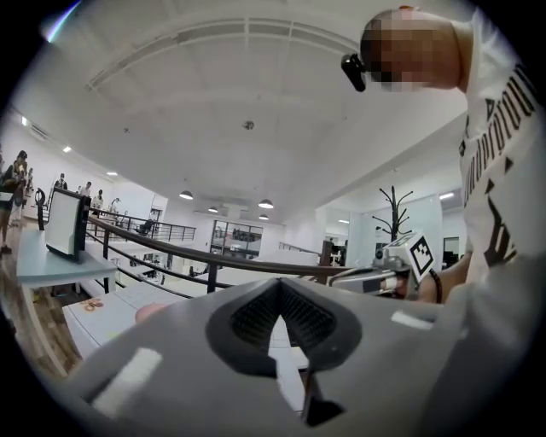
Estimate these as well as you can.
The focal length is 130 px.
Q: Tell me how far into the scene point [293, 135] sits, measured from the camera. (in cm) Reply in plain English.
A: Point [293, 135] sits 273.6 cm from the camera.
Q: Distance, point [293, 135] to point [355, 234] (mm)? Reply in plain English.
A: The segment joining point [293, 135] and point [355, 234] has a length of 3399 mm.
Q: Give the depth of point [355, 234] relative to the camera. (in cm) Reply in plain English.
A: From where the picture was taken, point [355, 234] is about 365.0 cm away.
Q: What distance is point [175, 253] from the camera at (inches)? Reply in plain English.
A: The depth of point [175, 253] is 33.4 in.
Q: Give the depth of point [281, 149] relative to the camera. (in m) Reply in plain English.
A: Point [281, 149] appears at a camera distance of 3.286 m.
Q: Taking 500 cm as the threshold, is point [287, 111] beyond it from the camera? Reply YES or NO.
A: NO.
